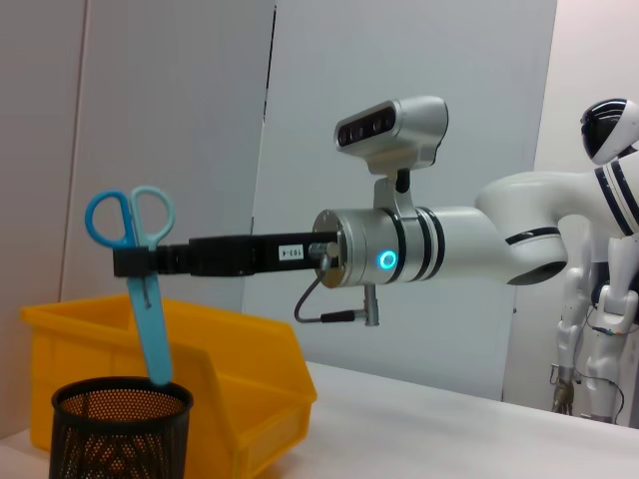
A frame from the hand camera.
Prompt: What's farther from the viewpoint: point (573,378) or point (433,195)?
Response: point (573,378)

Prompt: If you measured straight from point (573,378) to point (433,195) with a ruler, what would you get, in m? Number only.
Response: 1.673

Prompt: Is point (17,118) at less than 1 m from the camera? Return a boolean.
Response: True

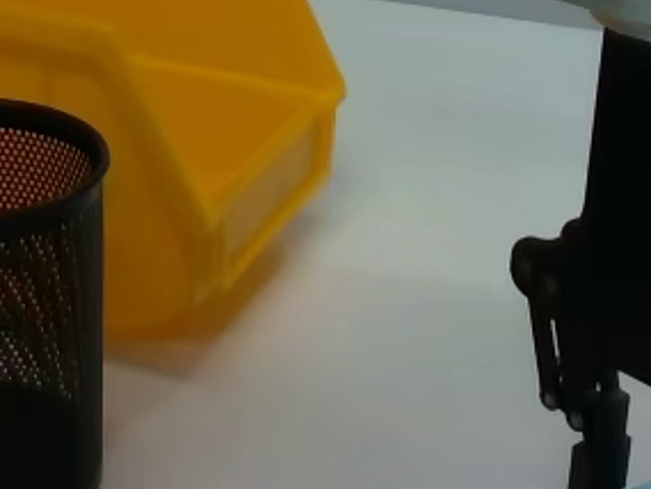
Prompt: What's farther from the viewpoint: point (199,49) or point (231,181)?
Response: point (199,49)

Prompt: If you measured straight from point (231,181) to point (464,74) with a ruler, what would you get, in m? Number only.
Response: 0.318

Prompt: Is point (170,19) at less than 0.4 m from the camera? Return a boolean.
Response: False

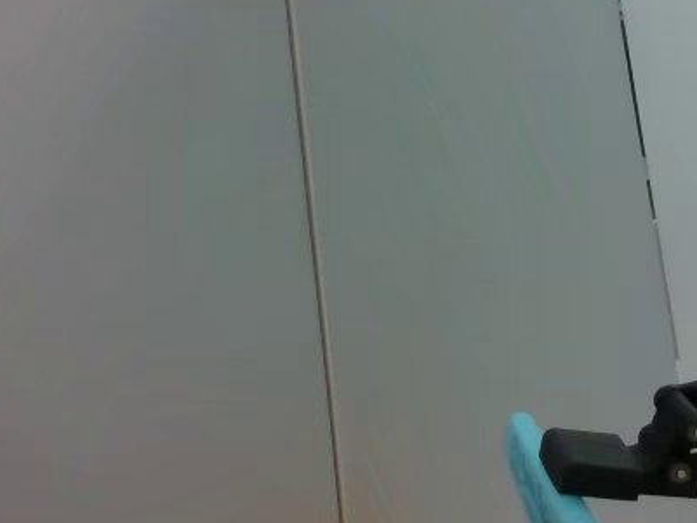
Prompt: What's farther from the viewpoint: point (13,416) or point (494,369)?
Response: point (494,369)

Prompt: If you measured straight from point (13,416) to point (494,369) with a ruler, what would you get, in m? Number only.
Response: 0.345

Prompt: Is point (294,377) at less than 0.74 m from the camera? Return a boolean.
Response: True

